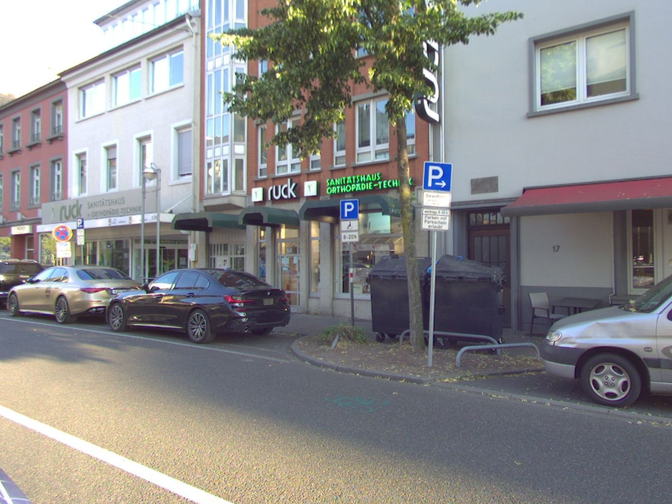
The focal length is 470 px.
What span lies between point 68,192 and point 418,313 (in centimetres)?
2033

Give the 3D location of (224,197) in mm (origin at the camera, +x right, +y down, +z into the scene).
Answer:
(-3503, -1685, 14940)

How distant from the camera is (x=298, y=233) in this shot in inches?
644

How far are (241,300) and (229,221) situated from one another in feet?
19.8

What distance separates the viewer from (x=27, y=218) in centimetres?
2467

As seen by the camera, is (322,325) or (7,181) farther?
(7,181)

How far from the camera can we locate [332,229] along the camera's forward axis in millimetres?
12953

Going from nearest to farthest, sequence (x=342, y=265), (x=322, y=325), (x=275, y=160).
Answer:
(x=322, y=325), (x=342, y=265), (x=275, y=160)

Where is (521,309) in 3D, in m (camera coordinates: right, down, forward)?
(3.99, 1.21, 9.81)

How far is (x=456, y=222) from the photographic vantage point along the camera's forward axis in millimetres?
6554

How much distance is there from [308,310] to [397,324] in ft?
16.5

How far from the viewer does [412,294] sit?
8.42 meters

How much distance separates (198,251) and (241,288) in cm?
786

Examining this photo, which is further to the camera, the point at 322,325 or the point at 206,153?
the point at 206,153

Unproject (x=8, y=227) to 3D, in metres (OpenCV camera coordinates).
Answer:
(-17.44, -1.24, 26.02)

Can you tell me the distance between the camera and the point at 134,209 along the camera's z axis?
54.7 feet

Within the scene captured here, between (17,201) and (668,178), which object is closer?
(668,178)

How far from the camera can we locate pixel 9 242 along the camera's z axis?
28.3 metres

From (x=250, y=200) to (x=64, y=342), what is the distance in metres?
6.95

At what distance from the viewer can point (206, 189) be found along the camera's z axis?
51.3ft

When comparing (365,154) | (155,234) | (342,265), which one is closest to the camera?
(365,154)

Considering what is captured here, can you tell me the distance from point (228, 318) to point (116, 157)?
1412 centimetres

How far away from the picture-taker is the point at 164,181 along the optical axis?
696 inches
